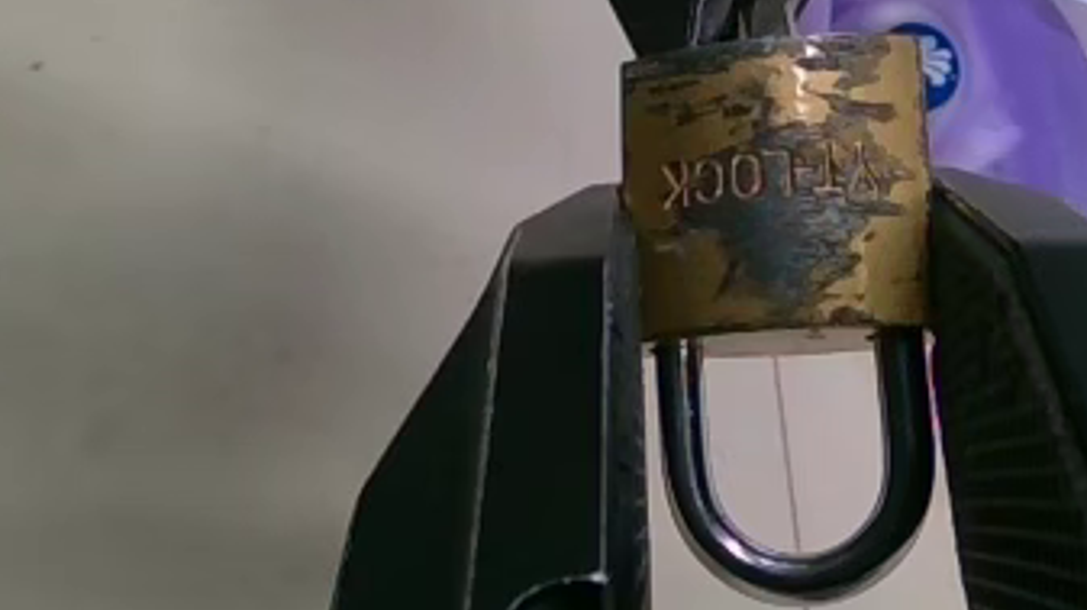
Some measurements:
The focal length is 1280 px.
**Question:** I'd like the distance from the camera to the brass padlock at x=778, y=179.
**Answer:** 9.5 centimetres

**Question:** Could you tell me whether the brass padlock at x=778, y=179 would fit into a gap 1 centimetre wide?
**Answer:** Nope

